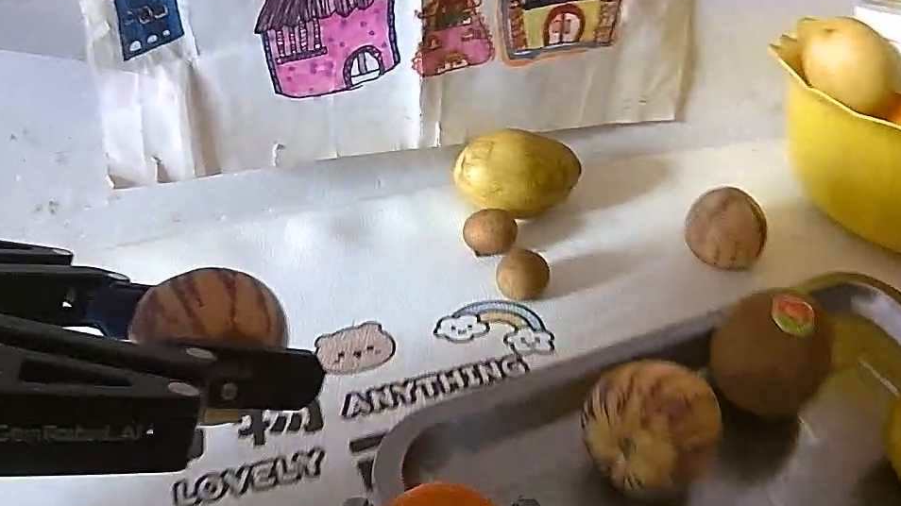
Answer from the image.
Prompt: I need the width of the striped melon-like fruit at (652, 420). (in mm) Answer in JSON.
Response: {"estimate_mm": 53}

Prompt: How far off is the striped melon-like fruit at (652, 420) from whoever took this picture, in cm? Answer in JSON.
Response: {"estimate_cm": 24.4}

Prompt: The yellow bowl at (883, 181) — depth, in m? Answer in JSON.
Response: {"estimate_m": 0.341}

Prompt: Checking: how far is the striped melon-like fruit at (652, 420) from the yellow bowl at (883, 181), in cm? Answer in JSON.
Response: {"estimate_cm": 23.7}

